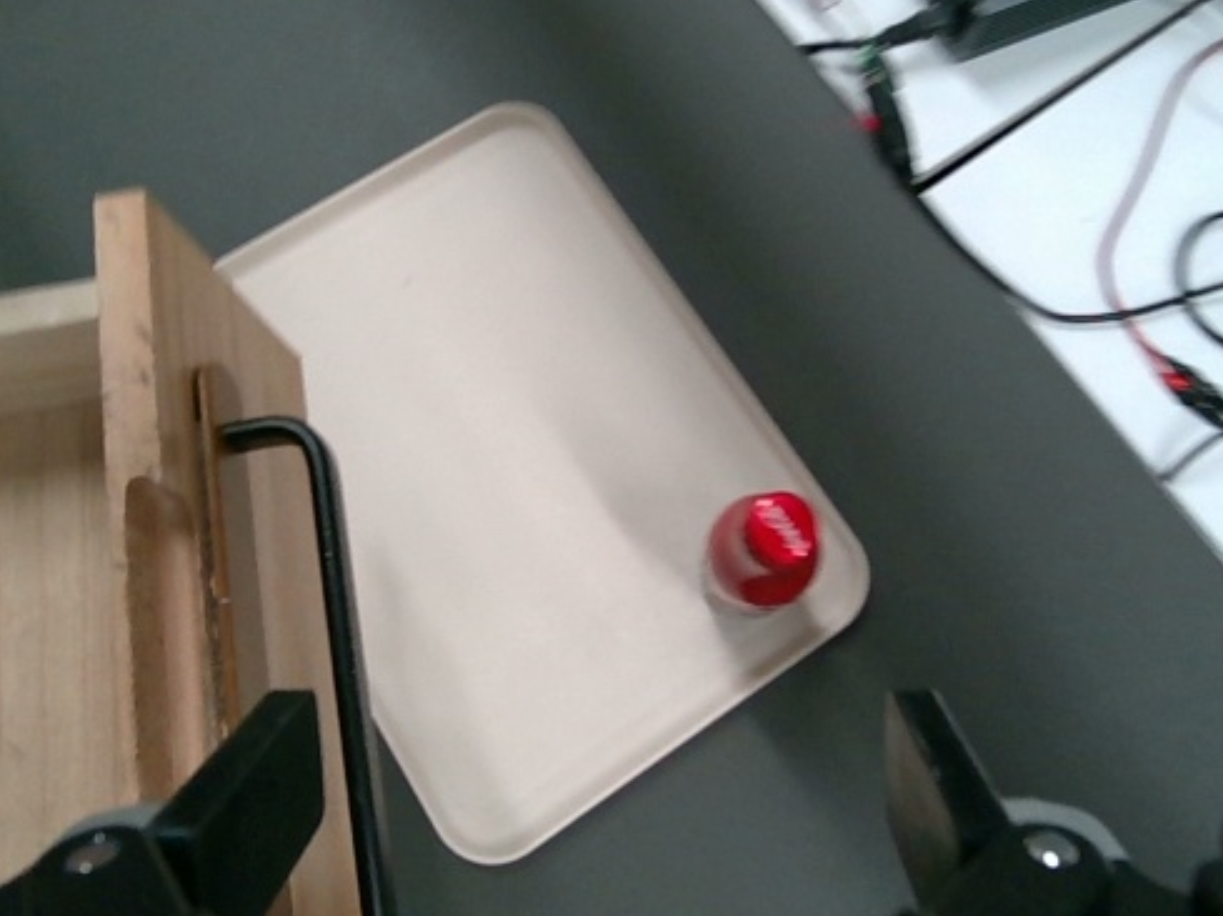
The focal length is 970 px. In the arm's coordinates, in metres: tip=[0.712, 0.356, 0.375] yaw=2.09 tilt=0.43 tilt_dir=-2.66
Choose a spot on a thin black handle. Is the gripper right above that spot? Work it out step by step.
Thin black handle: at (261, 431)
Spot straight below the gripper: (636, 682)
Gap right in the image ≈ -0.105 m
Gap up in the image ≈ 0.075 m
Image right, in the arm's axes = (cos(yaw), sin(yaw)) = (cos(2.09), sin(2.09)) = (-0.496, 0.868)
Image up, in the arm's axes = (-sin(yaw), cos(yaw)) = (-0.868, -0.496)
Move = gap right × image right + gap up × image up = -0.105 × (-0.496, 0.868) + 0.075 × (-0.868, -0.496) = (-0.013, -0.128) m
Target = tip + move = (0.712, 0.356) + (-0.013, -0.128) = (0.699, 0.228) m
Length of the move = √((-0.013)² + (-0.128)²) = 0.129 m
Lined up (within 0.02 m)? 0.129 ≥ 0.02, so no
